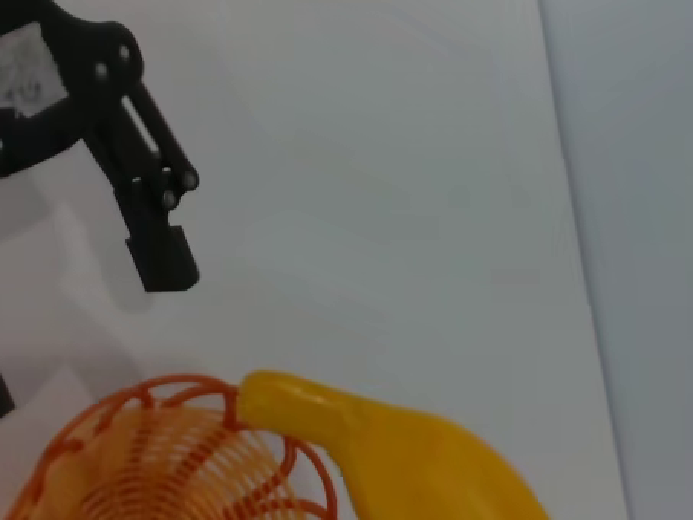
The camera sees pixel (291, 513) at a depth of 0.314 metres.
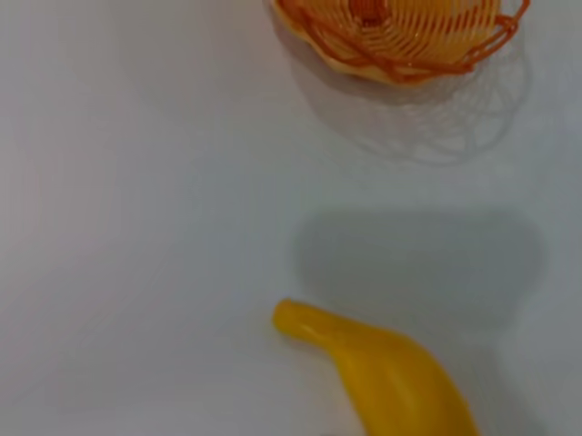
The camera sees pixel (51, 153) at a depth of 0.216 metres.
